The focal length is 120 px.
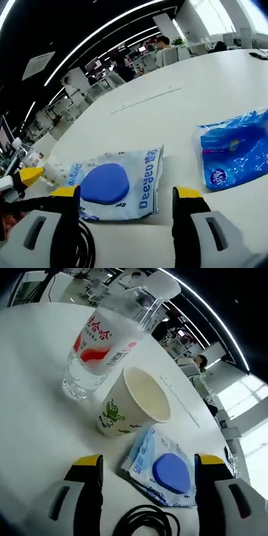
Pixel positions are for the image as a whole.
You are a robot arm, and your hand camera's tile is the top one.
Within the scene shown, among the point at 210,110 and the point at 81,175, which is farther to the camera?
the point at 81,175

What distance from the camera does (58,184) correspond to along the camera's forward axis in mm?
226

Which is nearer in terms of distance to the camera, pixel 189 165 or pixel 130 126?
pixel 189 165

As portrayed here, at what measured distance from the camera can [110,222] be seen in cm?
12.7

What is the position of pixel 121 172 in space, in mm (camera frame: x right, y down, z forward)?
(-18, 61, 177)

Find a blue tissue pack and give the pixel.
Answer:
(239, 148)

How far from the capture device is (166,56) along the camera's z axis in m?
1.545

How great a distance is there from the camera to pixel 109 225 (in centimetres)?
12.4

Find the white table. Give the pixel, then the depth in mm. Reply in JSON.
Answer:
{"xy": [192, 95], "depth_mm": 281}

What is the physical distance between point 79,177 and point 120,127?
0.590ft

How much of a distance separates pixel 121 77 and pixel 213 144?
2265mm

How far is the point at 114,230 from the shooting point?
4.51 inches

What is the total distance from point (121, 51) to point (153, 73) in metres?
2.730

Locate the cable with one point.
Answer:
(85, 241)

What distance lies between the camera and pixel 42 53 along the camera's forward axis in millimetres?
1709

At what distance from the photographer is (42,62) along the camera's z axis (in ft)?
6.766

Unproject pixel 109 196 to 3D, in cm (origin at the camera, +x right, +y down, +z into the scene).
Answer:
(-3.5, 9.1, 15.1)

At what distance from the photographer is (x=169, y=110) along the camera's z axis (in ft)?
0.921

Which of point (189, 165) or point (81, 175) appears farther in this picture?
point (81, 175)

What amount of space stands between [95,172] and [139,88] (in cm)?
48.6
